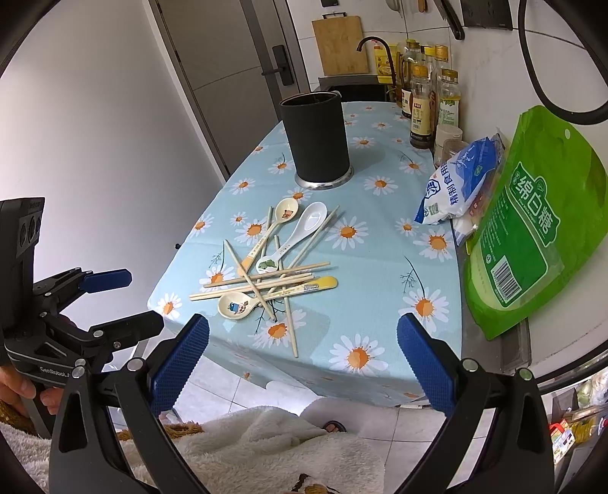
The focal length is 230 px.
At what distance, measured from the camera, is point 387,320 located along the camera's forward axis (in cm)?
24.5

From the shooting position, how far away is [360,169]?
0.436 m

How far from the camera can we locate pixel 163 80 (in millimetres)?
1104

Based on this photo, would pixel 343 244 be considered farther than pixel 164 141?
No

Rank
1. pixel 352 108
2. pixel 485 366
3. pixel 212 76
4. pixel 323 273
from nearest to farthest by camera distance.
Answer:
pixel 485 366 < pixel 323 273 < pixel 352 108 < pixel 212 76

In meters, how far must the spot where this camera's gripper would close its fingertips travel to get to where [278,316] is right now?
0.159

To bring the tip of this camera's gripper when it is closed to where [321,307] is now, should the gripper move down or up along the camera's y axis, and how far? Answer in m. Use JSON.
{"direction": "down", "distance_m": 0.030}

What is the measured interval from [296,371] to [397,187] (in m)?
0.340

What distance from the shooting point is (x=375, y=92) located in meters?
0.982

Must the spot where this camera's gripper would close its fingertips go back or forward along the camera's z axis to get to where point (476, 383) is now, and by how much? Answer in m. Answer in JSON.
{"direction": "back", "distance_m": 0.078}

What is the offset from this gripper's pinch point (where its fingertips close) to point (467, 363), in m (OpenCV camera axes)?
(0.059, 0.004, -0.067)

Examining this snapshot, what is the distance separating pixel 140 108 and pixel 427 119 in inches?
63.10

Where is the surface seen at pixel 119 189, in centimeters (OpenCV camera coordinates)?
(-109.8, -37.8, 105.9)

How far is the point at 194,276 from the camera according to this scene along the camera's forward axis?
0.353 metres

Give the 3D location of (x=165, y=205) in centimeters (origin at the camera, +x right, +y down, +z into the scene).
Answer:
(-96.7, -33.4, 143.9)

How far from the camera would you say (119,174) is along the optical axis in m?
1.030

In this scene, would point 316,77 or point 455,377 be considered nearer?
point 455,377

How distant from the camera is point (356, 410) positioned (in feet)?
2.803

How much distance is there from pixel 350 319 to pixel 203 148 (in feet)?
6.263

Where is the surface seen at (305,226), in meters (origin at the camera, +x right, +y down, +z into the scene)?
(0.007, -0.039, 0.355)

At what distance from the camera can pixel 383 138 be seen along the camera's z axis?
0.510m

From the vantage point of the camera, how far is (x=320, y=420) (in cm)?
86.0

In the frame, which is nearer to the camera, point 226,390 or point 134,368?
point 134,368

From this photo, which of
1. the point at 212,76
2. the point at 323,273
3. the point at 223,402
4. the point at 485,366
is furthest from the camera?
the point at 212,76

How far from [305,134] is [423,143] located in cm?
29.5

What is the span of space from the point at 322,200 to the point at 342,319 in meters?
0.220

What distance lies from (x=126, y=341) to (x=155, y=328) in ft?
0.080
